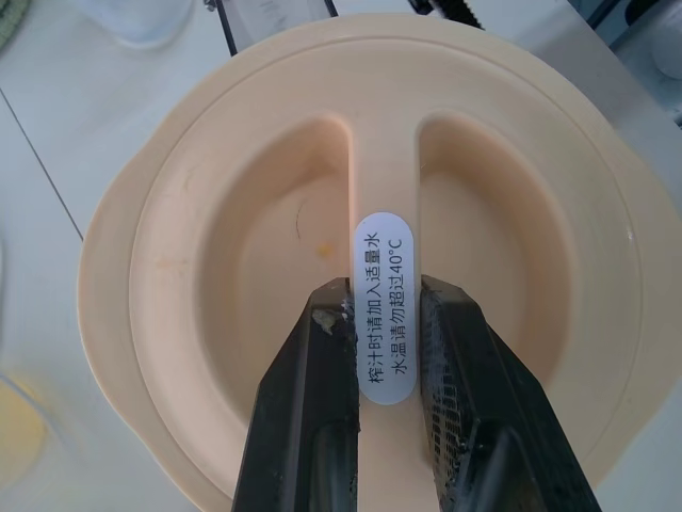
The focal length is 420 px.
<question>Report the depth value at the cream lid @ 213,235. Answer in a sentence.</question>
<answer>Relative to the camera, the cream lid @ 213,235 sits at a depth of 0.108 meters.</answer>
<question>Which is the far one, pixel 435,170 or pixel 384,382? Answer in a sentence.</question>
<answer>Of pixel 435,170 and pixel 384,382, the camera is farther from pixel 435,170.</answer>
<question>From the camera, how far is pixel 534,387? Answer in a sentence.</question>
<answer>The distance from the camera to pixel 534,387 is 0.065 meters.</answer>
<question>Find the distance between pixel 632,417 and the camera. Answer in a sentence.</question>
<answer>The distance between the lens and pixel 632,417 is 0.100 meters.</answer>
